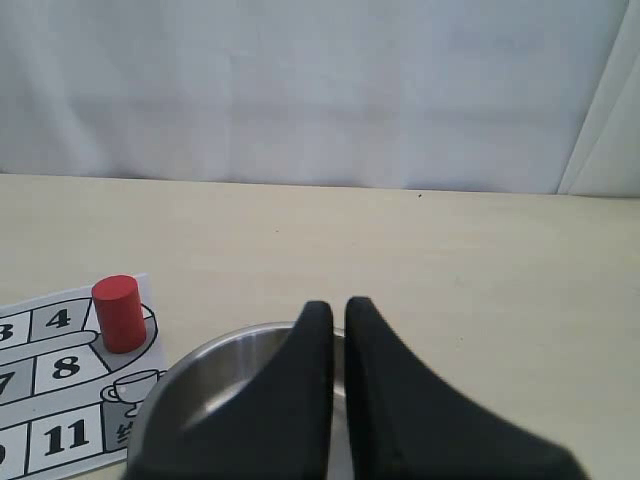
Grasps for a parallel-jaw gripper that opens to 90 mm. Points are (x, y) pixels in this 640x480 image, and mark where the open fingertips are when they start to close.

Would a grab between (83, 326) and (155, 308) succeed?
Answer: Yes

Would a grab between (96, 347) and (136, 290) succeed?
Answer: Yes

